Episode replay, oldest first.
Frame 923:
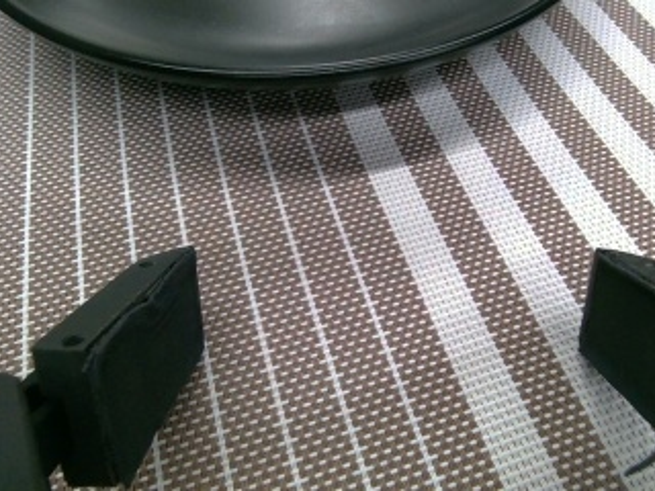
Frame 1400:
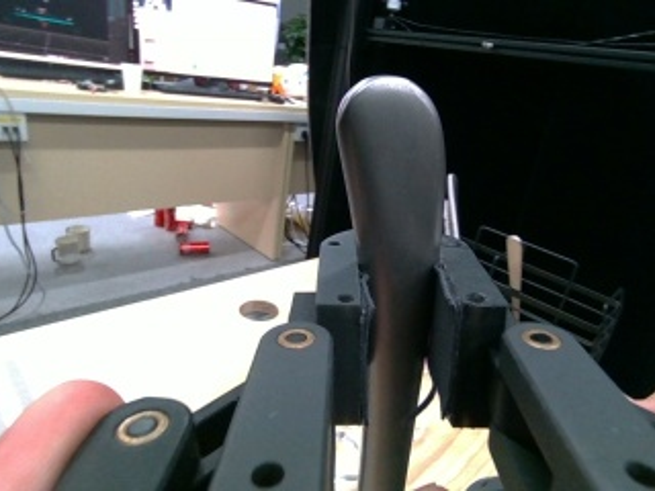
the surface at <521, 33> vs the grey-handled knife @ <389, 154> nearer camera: The grey-handled knife @ <389, 154>.
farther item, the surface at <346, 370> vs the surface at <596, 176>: The surface at <596, 176>.
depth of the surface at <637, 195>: 100.3cm.
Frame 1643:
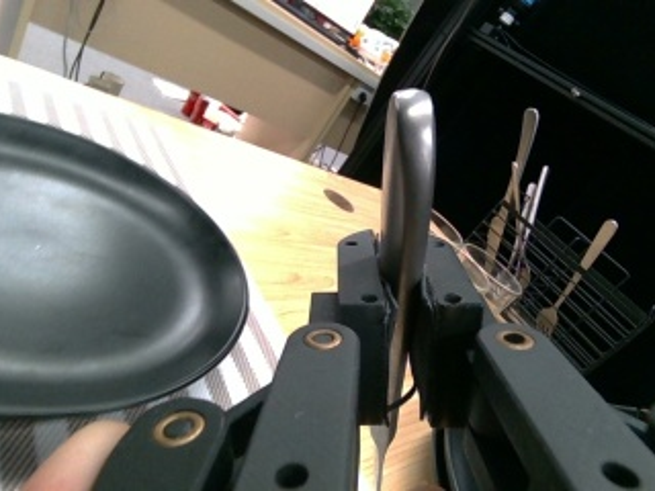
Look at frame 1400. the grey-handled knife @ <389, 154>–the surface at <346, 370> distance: 4.1cm.
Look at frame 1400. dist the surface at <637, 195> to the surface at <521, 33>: 52.5cm.
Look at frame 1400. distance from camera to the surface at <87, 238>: 203.7cm.
